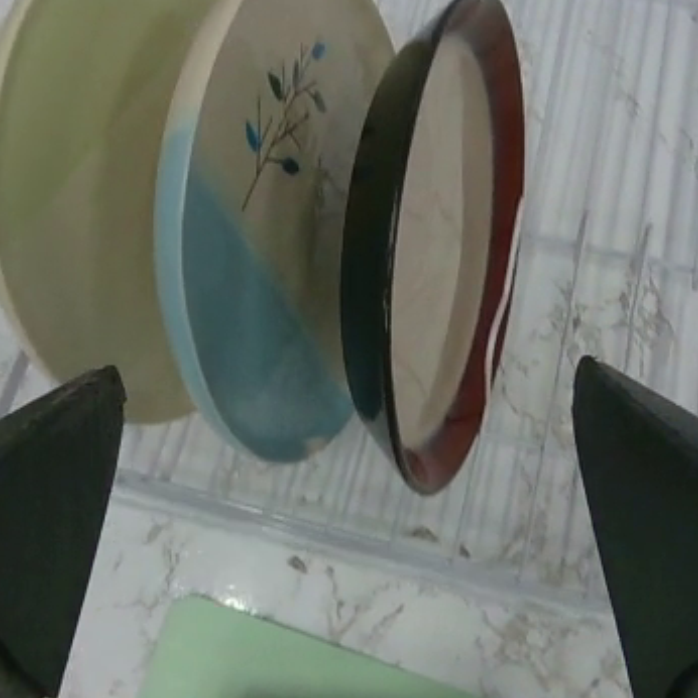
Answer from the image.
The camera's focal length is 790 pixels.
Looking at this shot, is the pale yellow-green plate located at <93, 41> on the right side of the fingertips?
no
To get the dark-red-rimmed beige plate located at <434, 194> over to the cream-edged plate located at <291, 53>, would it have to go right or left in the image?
left
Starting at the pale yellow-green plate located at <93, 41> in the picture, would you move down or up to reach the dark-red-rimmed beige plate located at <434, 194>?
down
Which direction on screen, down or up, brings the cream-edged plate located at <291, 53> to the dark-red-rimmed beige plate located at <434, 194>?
down
